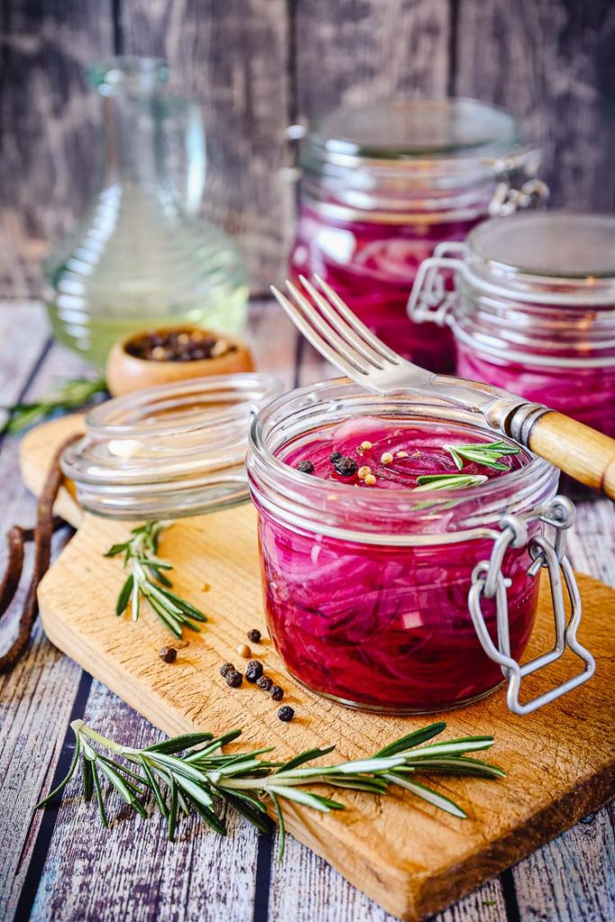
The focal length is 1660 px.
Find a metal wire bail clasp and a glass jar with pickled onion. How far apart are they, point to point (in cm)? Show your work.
Metal wire bail clasp: at (499, 592), depth ≈ 48.0 cm
Glass jar with pickled onion: at (396, 545), depth ≈ 48.7 cm
Gap across the image ≈ 3.2 cm
Depth gap = 48.7 - 48.0 = 0.7 cm
Total distance = √(gap across the image² + depth gap²) = √(3.2² + 0.7²) = 3.3 cm
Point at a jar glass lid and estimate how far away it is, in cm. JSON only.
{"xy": [168, 447], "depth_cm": 61.5}
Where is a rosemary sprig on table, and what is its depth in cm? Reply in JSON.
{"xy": [258, 779], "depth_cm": 49.2}
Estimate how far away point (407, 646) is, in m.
0.497
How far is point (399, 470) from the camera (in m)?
0.520
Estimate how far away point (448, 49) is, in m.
0.849
